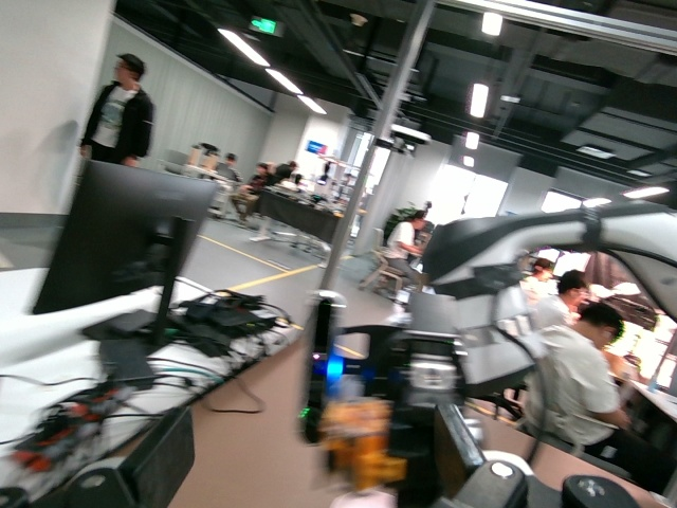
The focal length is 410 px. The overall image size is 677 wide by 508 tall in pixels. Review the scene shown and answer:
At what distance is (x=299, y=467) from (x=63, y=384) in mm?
470

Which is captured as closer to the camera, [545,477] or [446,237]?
[446,237]

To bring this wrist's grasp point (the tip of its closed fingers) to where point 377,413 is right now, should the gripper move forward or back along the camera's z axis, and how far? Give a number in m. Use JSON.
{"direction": "forward", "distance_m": 0.088}

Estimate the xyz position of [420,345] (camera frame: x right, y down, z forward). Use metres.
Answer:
(0.058, 0.064, 0.300)

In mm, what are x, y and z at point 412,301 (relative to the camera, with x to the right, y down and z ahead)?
(61, 37, 355)

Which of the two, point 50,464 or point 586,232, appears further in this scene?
point 50,464

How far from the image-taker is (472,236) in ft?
1.353

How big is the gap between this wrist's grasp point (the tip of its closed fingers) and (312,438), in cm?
15.1

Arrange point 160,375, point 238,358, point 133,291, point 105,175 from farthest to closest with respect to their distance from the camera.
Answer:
point 238,358
point 133,291
point 160,375
point 105,175

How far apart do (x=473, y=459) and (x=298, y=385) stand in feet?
3.369

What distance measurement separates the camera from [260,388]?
100.5 cm

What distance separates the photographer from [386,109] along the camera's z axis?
4.021 feet

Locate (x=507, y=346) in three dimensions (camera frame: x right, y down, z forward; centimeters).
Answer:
(14.9, 7.9, 36.8)

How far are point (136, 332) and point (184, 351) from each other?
124 mm

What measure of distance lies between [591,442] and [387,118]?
6.482ft

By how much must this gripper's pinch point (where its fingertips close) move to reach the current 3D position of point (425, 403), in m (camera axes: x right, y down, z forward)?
(0.063, 0.028, 0.091)

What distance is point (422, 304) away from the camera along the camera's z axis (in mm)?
348

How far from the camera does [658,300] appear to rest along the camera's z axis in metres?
0.460

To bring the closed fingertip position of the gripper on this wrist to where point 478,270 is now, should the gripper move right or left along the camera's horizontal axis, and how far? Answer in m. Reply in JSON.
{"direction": "right", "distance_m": 0.144}

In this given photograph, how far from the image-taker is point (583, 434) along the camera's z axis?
81.01 inches

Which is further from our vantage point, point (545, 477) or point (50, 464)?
point (545, 477)

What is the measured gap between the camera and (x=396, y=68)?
1227 millimetres

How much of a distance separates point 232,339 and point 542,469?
2.977 ft

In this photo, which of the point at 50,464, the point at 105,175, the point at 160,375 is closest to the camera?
the point at 50,464

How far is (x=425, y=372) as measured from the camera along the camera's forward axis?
0.280 metres

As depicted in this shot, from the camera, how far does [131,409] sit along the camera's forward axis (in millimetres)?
756

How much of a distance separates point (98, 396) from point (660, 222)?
848 millimetres
